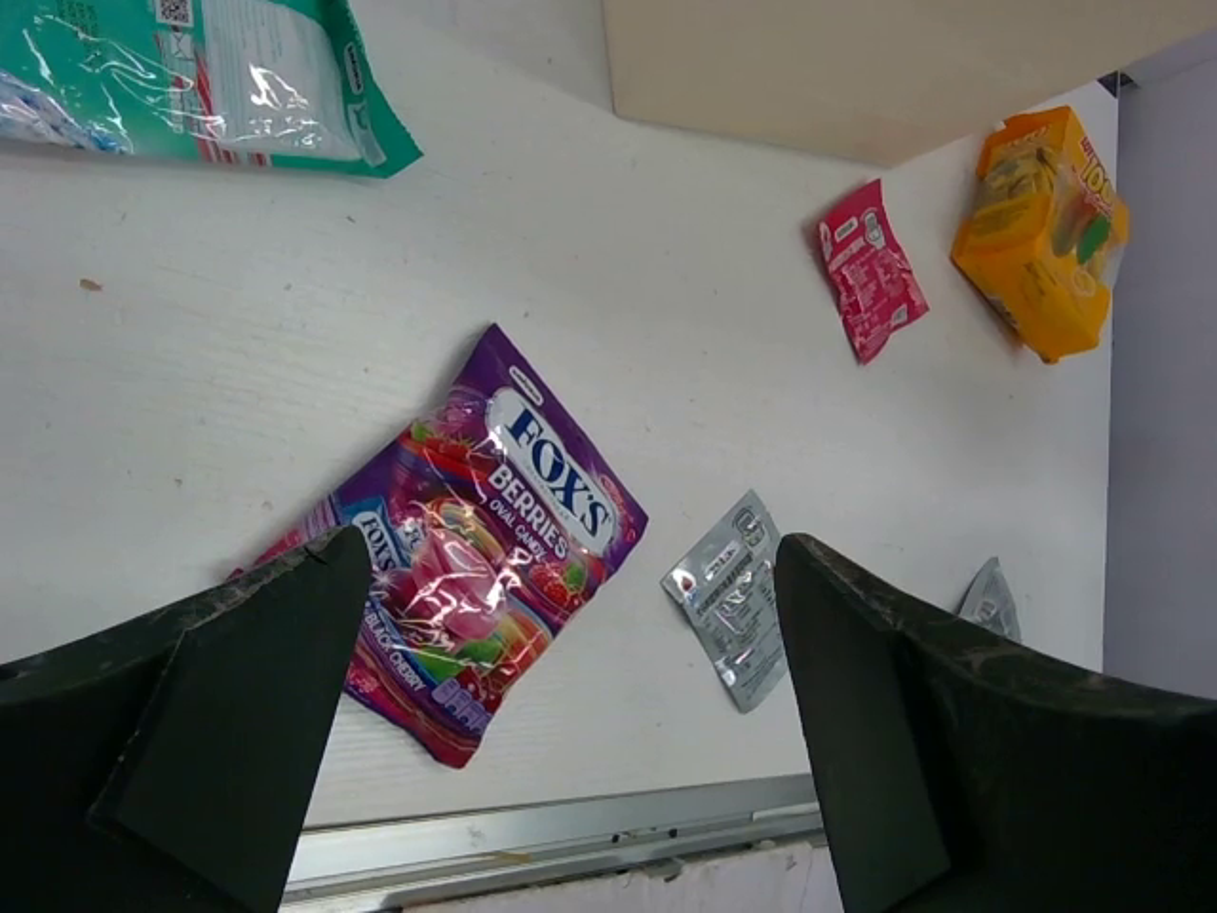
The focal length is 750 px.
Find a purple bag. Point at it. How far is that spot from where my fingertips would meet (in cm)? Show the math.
Where the fingertips would meet: pixel (567, 547), depth ≈ 14.9 cm
Purple bag: pixel (497, 522), depth ≈ 33.0 cm
Forward = object depth - fingertip depth = 33.0 - 14.9 = 18.1 cm
Right of the fingertips ≈ -3.7 cm
Down from the fingertips ≈ 0.9 cm
Total distance = √(forward² + right² + down²) = √(18.1² + (-3.7)² + 0.9²) = 18.5 cm
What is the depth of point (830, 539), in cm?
50.2
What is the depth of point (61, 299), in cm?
27.1
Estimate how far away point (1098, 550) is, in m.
0.723
